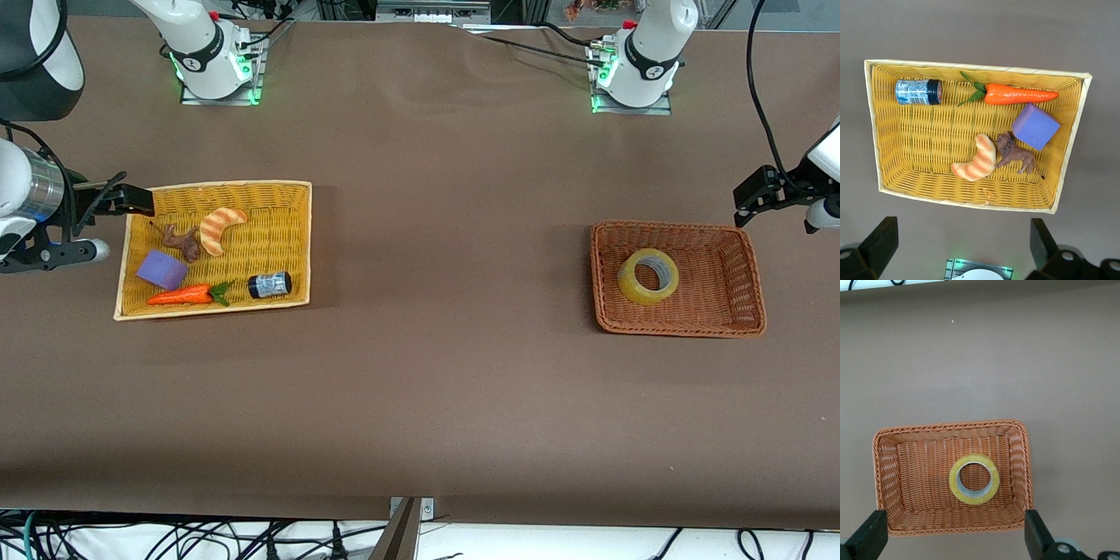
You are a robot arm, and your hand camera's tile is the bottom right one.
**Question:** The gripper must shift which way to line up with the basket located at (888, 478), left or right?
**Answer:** left

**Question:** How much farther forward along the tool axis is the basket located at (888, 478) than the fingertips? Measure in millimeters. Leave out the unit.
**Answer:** 367

